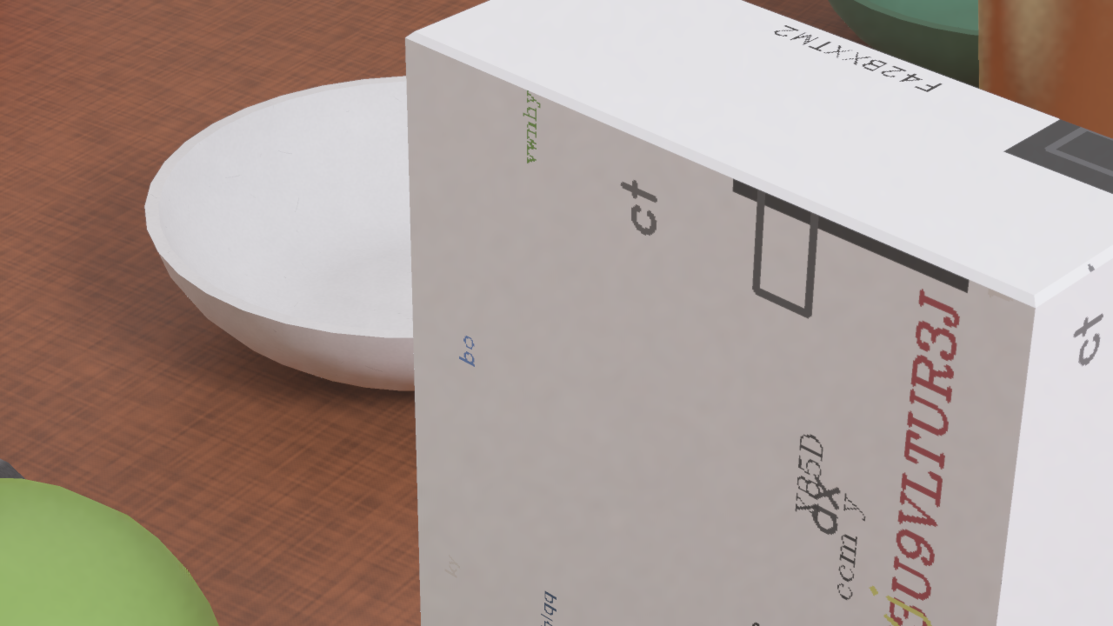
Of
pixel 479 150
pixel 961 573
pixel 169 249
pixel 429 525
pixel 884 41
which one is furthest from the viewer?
pixel 884 41

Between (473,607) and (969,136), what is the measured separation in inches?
3.92

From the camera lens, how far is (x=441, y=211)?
304 millimetres

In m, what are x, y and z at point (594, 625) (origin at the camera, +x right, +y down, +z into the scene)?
(0.005, 0.039, 0.314)

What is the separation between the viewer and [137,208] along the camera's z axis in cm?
63.0

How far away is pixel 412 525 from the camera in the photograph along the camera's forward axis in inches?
20.25

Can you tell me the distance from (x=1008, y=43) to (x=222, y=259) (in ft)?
0.614

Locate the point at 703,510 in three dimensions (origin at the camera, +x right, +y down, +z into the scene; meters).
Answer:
(0.017, 0.023, 0.291)

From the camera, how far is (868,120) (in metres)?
0.277

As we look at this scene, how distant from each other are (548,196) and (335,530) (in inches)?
9.25

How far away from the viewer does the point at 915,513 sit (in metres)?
0.266

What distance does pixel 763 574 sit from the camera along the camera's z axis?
28.8 centimetres

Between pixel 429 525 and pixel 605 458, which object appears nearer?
pixel 605 458

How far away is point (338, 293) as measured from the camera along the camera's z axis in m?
0.586

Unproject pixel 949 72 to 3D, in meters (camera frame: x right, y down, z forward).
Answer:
(0.105, -0.064, 0.669)

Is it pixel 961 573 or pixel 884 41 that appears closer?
pixel 961 573

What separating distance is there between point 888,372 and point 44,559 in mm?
168

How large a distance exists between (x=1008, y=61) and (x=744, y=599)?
0.982 ft

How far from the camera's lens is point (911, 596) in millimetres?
272

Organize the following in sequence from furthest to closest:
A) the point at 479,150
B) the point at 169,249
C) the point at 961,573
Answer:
the point at 169,249 → the point at 479,150 → the point at 961,573

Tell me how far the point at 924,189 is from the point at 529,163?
0.162 ft

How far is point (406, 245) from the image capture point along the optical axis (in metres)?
0.606

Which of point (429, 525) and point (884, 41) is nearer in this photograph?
point (429, 525)
